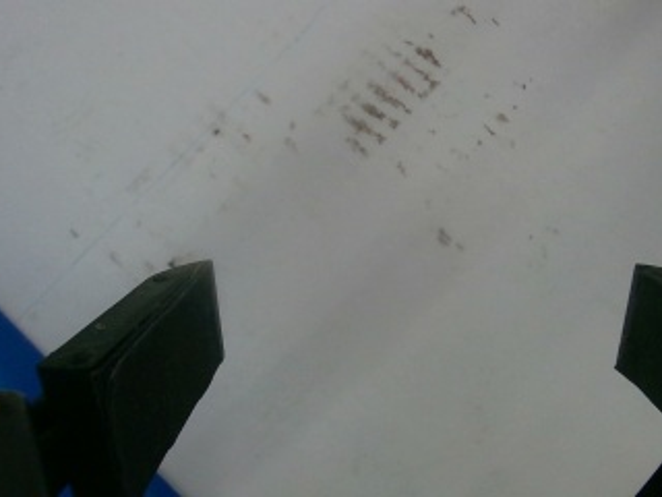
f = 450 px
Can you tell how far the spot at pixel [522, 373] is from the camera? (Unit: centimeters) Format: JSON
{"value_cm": 22.7}
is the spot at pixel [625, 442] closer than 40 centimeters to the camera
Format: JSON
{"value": true}
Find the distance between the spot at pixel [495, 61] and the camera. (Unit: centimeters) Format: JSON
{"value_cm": 24.5}
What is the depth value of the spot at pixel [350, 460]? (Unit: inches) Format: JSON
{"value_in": 9.1}
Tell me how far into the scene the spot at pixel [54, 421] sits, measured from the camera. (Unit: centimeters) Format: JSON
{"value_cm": 6.4}
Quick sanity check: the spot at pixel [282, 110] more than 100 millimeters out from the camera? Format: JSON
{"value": true}
